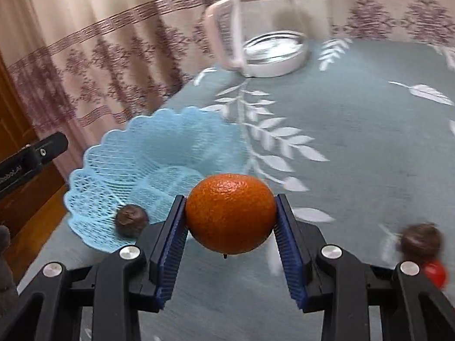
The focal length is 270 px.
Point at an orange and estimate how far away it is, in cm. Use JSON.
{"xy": [229, 210], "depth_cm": 9.8}
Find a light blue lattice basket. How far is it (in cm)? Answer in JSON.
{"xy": [152, 161], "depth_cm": 35.5}
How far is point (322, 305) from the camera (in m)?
0.06
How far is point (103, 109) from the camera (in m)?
1.22
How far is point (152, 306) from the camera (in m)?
0.06
